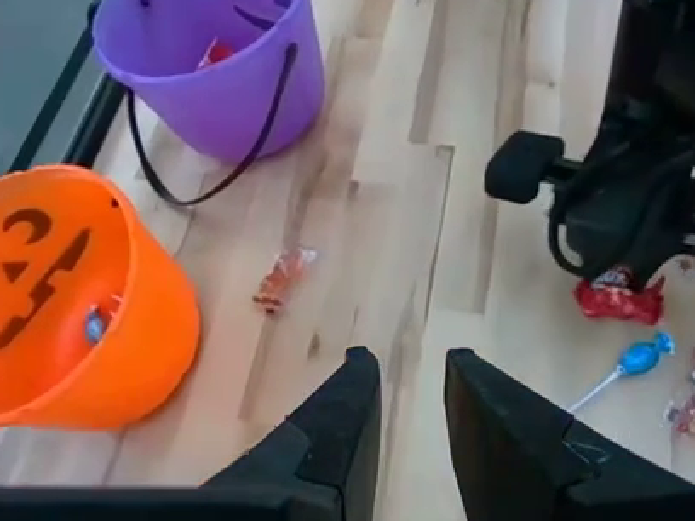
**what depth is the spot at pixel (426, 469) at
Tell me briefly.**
38.0 centimetres, roughly.

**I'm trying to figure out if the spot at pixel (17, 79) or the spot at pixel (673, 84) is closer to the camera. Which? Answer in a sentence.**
It's the spot at pixel (673, 84).

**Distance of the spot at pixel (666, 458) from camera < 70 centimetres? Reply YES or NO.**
YES

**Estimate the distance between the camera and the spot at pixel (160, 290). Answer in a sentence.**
The camera is 37.4 centimetres from the spot at pixel (160, 290).

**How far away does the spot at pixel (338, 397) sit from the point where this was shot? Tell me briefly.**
About 8.1 centimetres.

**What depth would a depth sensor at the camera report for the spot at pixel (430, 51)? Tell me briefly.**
Somewhere near 54.5 centimetres.

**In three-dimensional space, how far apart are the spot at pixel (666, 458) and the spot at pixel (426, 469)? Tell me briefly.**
roughly 15.8 centimetres

